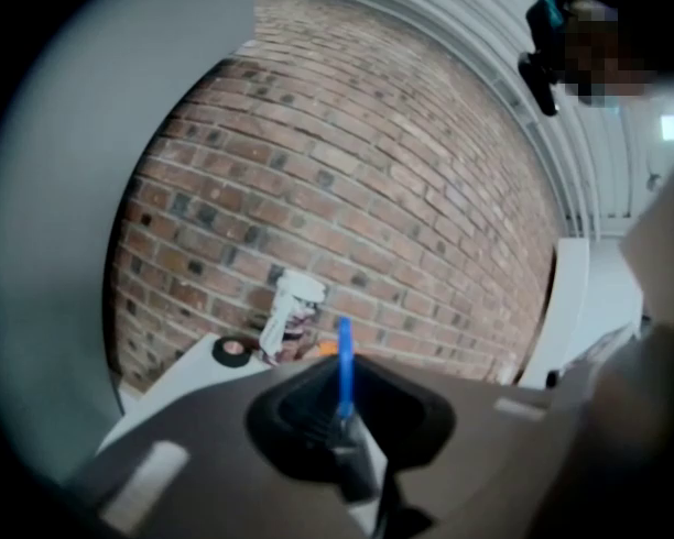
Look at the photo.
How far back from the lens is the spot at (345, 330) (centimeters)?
Its depth is about 12.0 centimeters.
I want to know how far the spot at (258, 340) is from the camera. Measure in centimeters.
33.3 centimeters or so.
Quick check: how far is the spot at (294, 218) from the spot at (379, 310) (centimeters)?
It's about 28.8 centimeters.
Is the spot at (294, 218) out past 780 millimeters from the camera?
no
